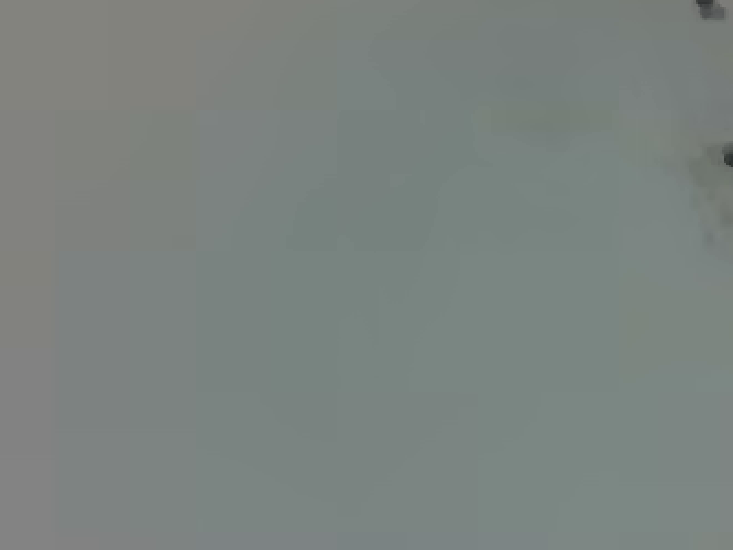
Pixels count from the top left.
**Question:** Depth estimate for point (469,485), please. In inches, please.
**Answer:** Measured from the camera, point (469,485) is 14.0 inches away.

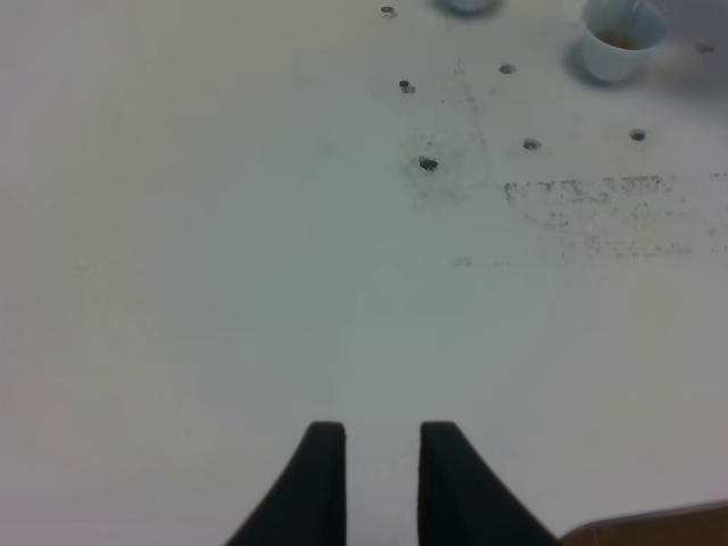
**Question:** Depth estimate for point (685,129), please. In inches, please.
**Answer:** Measured from the camera, point (685,129) is 17.8 inches away.

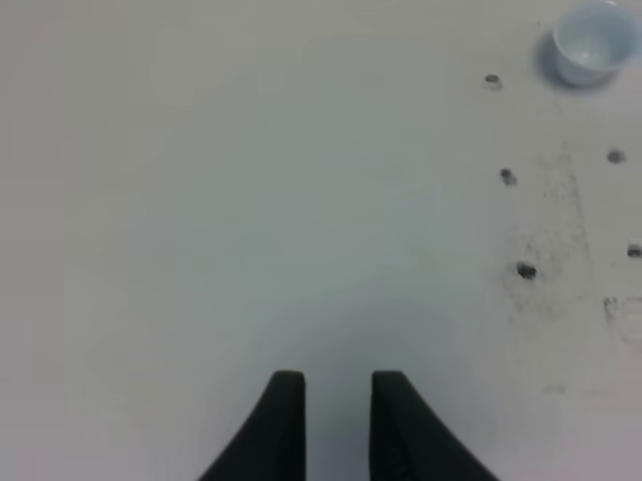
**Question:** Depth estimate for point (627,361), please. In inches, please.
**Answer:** Measured from the camera, point (627,361) is 14.2 inches away.

